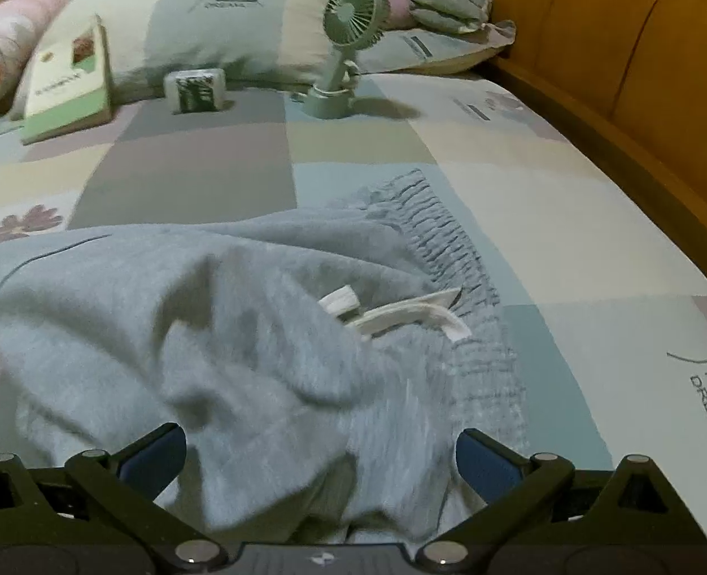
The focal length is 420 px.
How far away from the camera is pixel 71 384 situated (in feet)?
0.47

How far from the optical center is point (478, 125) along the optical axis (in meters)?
0.60

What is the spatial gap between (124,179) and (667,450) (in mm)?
570

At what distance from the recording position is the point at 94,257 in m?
0.17

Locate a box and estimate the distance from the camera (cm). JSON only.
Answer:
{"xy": [71, 80], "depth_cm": 54.1}

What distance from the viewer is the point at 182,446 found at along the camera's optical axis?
11.5 centimetres

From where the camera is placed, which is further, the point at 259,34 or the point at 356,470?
the point at 259,34

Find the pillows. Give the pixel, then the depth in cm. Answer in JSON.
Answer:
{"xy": [235, 29], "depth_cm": 59.2}

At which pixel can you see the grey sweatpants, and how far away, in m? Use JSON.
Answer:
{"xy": [203, 327], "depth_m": 0.156}

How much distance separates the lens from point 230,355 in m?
0.15

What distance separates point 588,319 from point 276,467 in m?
0.29

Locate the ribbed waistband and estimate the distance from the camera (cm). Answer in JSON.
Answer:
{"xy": [450, 259], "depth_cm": 29.4}

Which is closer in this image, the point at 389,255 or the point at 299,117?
the point at 389,255

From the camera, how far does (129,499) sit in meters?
0.06

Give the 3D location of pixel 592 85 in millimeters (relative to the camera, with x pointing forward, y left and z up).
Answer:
(583, -415, 360)

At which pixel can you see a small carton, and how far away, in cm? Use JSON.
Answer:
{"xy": [195, 90], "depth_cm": 53.5}

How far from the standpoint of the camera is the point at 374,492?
0.14 meters

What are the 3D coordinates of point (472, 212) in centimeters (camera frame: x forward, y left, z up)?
(40.8, -12.0, 7.7)

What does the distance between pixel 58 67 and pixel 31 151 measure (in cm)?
20.1

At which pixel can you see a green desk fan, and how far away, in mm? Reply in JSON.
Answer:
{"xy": [341, 39], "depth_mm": 503}

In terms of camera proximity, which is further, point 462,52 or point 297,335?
point 462,52

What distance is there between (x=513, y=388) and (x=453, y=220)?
149mm

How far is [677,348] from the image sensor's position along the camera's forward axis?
0.30 m
